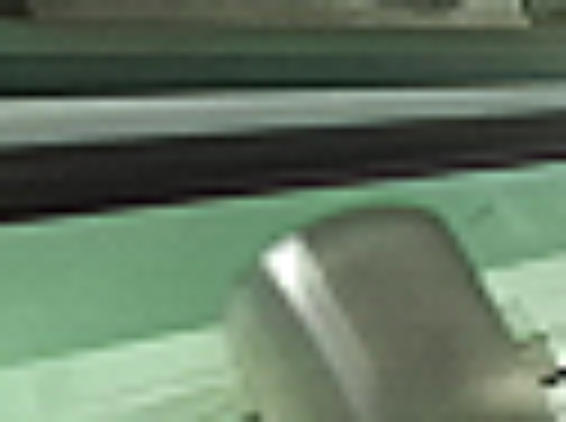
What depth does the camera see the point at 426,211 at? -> Looks like 11.4 cm.
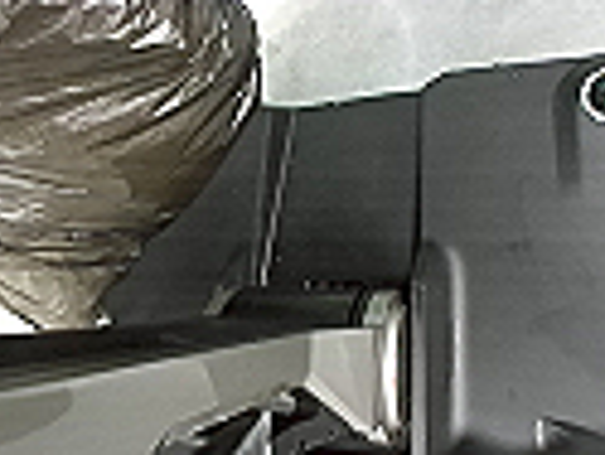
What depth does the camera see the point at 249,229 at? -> Looks like 52.4 cm.
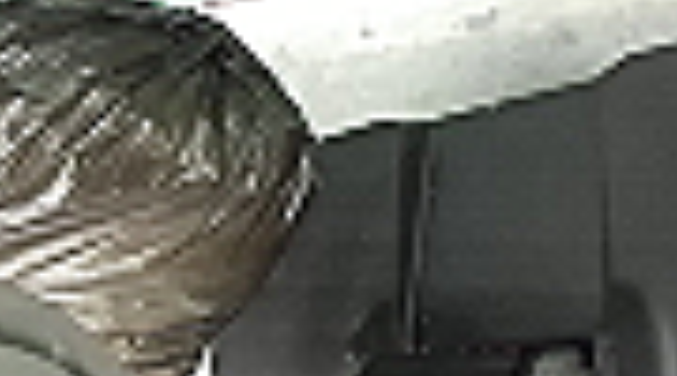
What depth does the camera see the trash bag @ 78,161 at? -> Looks like 34.3 cm.
